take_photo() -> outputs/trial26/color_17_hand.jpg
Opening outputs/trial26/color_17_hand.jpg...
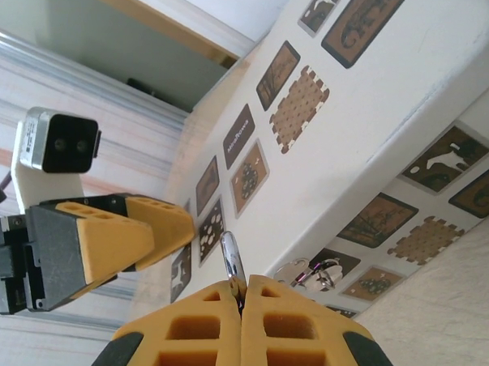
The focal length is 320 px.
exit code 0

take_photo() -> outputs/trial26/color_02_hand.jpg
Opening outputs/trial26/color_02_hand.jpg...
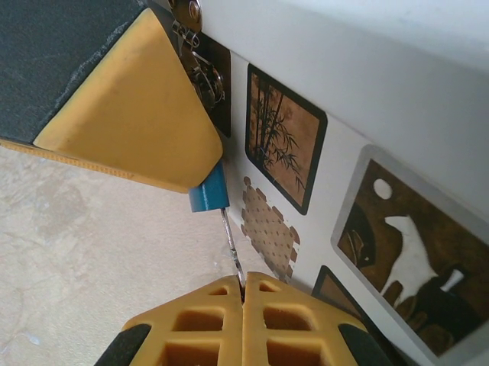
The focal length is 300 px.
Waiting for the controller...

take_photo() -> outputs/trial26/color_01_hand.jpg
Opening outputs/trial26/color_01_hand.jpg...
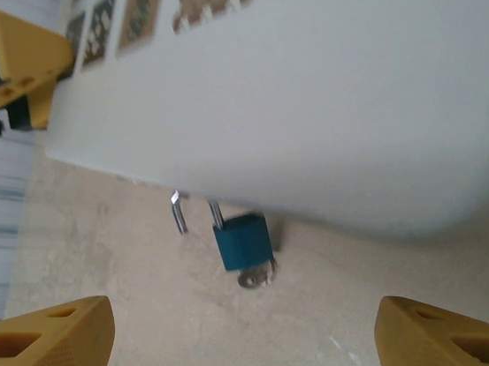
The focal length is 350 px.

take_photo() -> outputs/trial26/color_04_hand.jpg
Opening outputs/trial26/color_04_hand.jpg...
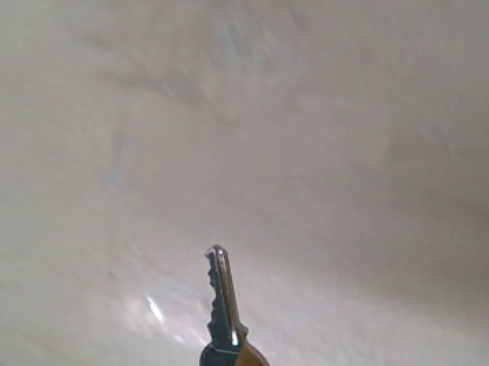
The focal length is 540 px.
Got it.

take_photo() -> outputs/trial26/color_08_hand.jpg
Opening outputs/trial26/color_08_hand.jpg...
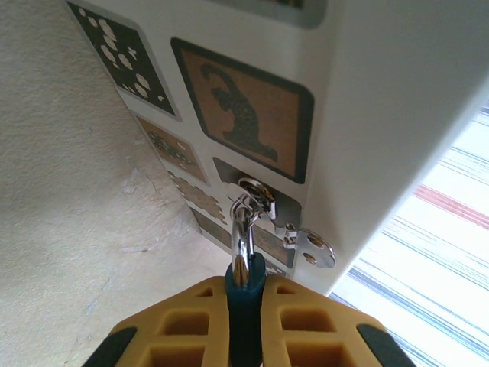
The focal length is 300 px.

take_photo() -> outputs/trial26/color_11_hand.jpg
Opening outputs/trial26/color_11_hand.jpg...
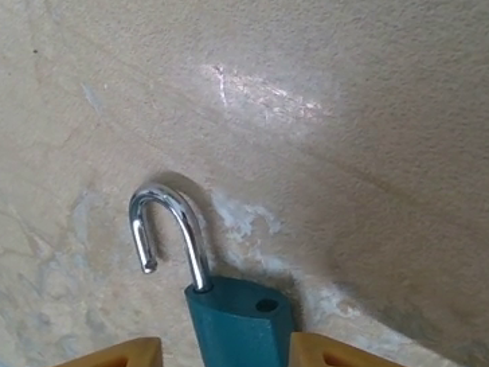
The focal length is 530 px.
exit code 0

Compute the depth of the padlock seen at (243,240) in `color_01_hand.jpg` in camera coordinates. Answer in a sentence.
The range from the camera to the padlock seen at (243,240) in `color_01_hand.jpg` is 15.8 cm.

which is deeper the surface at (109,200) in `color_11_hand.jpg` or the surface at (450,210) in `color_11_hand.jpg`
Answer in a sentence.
In terms of distance to the camera, between the surface at (109,200) in `color_11_hand.jpg` and the surface at (450,210) in `color_11_hand.jpg` the larger belongs to the surface at (109,200) in `color_11_hand.jpg`.

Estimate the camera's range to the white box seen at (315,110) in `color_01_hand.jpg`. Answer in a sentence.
The depth at the white box seen at (315,110) in `color_01_hand.jpg` is 6.3 cm.

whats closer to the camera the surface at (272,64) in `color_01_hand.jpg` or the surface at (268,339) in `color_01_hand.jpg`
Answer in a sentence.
Out of the surface at (272,64) in `color_01_hand.jpg` and the surface at (268,339) in `color_01_hand.jpg`, closest to the camera is the surface at (272,64) in `color_01_hand.jpg`.

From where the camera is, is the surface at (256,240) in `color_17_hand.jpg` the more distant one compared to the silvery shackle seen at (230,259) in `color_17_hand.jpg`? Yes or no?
yes

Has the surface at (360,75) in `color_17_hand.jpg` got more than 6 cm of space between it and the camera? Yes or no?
yes

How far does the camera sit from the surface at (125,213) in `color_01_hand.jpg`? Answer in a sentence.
The surface at (125,213) in `color_01_hand.jpg` lies at roughly 31.1 cm from the camera.

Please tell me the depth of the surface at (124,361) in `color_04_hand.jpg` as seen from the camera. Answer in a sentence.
The distance from the camera to the surface at (124,361) in `color_04_hand.jpg` is 17.6 cm.

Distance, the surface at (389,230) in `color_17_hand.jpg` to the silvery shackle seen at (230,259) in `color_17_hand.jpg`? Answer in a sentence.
The distance separating the surface at (389,230) in `color_17_hand.jpg` and the silvery shackle seen at (230,259) in `color_17_hand.jpg` is roughly 9.0 cm.

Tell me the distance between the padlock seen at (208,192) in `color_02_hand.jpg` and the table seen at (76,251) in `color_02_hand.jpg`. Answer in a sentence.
The Euclidean distance from the padlock seen at (208,192) in `color_02_hand.jpg` to the table seen at (76,251) in `color_02_hand.jpg` measures 17.1 cm.

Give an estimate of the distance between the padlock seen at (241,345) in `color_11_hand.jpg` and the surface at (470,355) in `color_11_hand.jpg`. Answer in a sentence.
A string stretched from the padlock seen at (241,345) in `color_11_hand.jpg` to the surface at (470,355) in `color_11_hand.jpg` would measure 4.4 cm.

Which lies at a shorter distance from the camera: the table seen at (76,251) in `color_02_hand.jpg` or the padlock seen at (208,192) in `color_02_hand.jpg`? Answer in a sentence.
The nearer to the camera, of the table seen at (76,251) in `color_02_hand.jpg` and the padlock seen at (208,192) in `color_02_hand.jpg`, is the padlock.

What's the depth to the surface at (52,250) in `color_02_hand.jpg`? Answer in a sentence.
Relative to the camera, the surface at (52,250) in `color_02_hand.jpg` sits at a depth of 21.8 cm.

